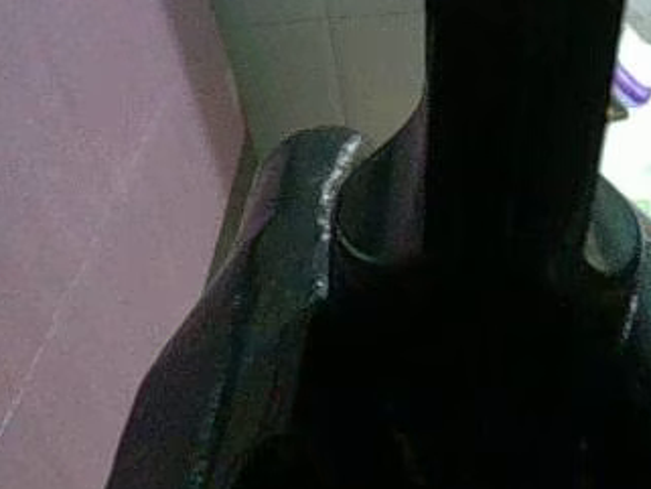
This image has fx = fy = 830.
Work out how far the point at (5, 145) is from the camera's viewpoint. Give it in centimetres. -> 36.1
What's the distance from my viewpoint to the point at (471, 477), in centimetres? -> 6.7
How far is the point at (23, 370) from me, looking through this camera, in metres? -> 0.363
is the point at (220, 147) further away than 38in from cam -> No
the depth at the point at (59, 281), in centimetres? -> 39.6
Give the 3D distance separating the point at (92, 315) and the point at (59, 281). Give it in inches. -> 1.3
